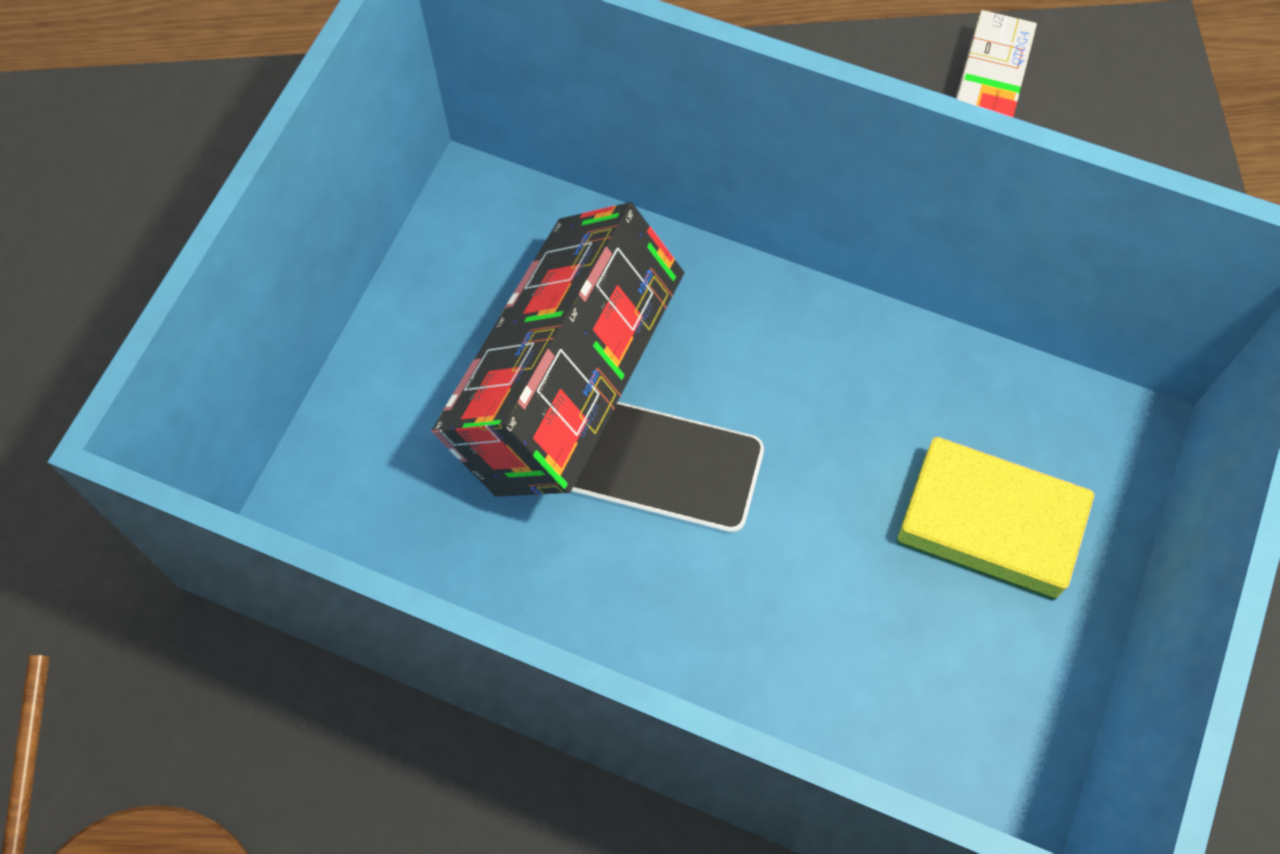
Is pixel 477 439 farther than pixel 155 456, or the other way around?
pixel 477 439

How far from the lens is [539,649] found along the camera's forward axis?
2.259ft

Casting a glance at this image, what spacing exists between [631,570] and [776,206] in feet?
0.882

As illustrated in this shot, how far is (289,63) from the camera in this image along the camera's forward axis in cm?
110.2

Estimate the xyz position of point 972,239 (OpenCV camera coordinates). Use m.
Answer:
(0.215, -0.121, 0.909)

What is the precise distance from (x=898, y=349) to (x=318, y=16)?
155.1cm

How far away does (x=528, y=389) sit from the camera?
852 millimetres

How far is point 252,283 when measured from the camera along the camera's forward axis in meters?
0.846

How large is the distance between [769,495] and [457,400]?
0.222 m

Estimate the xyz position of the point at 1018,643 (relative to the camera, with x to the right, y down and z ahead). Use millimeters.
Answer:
(245, 140, 909)

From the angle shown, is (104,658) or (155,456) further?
(104,658)

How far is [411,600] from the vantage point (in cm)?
69.9

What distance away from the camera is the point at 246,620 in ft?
3.026

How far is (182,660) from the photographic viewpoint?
912 millimetres

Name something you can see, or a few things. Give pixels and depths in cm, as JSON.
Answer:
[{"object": "sponge", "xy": [996, 518], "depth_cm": 91.1}, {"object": "box", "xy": [561, 354], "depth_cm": 87.5}]

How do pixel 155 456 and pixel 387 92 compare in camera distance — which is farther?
pixel 387 92

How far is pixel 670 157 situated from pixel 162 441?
1.271 feet

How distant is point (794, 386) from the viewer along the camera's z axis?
3.227 ft
